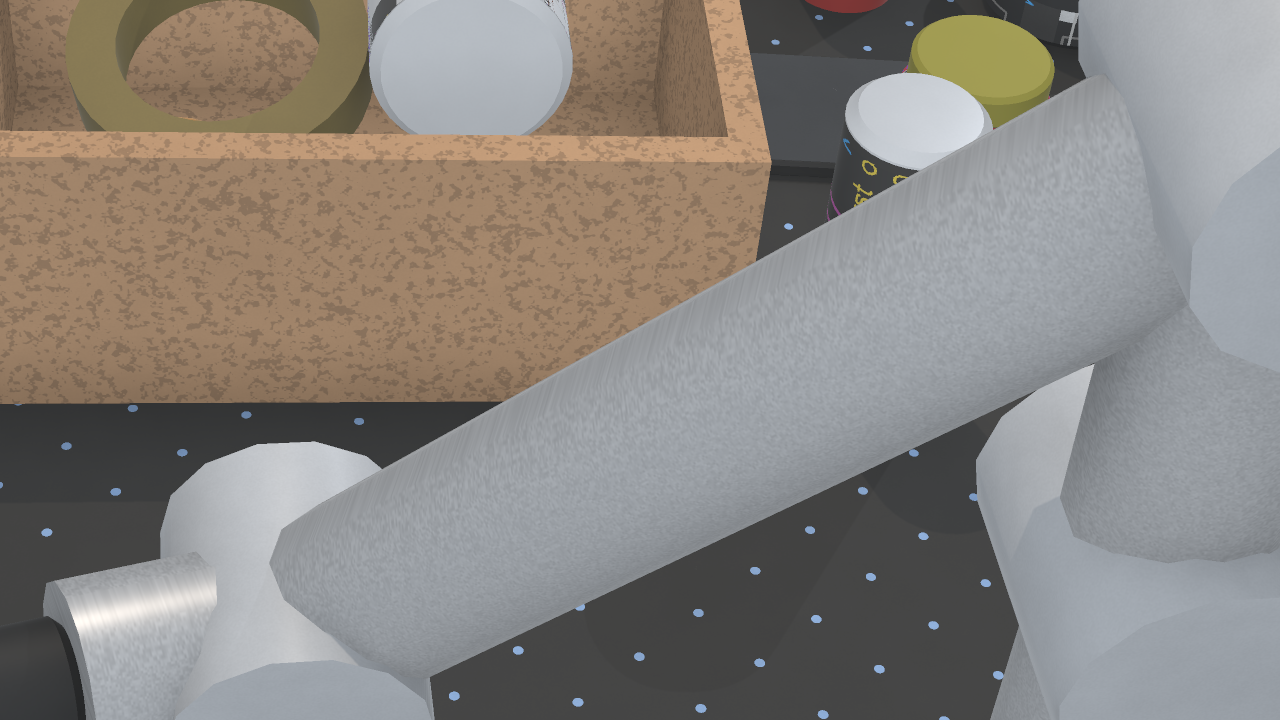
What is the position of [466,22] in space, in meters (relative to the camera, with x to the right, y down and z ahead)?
(-0.062, -0.120, 0.868)

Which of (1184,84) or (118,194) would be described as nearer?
(1184,84)

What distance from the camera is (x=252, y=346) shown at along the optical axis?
898 mm

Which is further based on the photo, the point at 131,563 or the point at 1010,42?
the point at 1010,42

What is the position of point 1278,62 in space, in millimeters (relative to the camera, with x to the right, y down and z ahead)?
(133, -62, 508)

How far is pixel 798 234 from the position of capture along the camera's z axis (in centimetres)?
101.5

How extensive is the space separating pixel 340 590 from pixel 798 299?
0.178 metres

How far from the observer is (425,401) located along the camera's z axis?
3.041 ft

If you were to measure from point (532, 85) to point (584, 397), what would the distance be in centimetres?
26.8

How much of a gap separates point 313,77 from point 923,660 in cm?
30.8

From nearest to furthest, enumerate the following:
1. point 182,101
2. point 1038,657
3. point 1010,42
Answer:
point 1038,657 → point 1010,42 → point 182,101

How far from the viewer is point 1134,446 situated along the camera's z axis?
1.963ft

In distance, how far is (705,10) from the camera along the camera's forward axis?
0.919 metres

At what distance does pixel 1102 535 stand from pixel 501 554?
0.162 meters

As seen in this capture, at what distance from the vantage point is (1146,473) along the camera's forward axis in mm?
600

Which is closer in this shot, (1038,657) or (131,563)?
(1038,657)

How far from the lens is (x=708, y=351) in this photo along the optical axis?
618mm

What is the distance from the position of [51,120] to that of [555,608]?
44.0 centimetres

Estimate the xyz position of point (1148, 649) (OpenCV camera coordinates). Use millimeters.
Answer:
(128, 73, 613)

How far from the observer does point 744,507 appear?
0.634 m

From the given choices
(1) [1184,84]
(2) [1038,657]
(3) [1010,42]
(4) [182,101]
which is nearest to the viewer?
(1) [1184,84]

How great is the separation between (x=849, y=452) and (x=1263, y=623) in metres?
0.113

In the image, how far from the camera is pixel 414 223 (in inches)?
33.98
